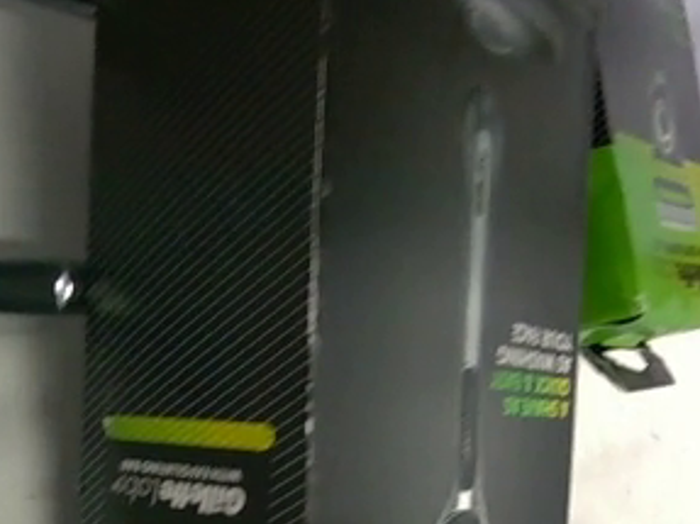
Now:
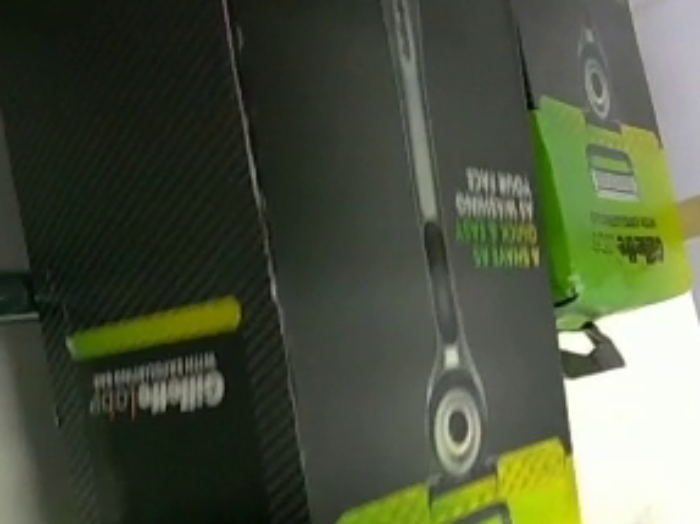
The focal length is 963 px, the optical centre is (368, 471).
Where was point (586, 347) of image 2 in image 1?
[640, 364]
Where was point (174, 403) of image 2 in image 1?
moved
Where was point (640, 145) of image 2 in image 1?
[699, 180]
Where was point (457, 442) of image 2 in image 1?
moved
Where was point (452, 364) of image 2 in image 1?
moved
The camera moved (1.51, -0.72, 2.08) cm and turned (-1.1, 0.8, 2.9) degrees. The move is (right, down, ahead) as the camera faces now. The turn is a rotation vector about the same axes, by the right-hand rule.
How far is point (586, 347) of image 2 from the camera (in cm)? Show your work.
In image 1: (640, 364)
Lens distortion: small
Corrected for the turn = (640, 364) rotated by (1.1, -0.8, -2.9) degrees = (620, 332)
Shift in x = 620 - 586 = 34 px
Pixels from centre = 620 - 368 = 252 px
Depth = (focal length * move right - pixels from centre * move ahead) / shift = (963 * 1.51 - 252 * 2.08) / 34 = (1454.13 - 524.16) / 34 = 929.97 / 34 = 27.4 cm
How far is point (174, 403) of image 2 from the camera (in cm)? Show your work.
In image 1: it moved, so can't triangulate
Estimated depth ~ 15.4 cm
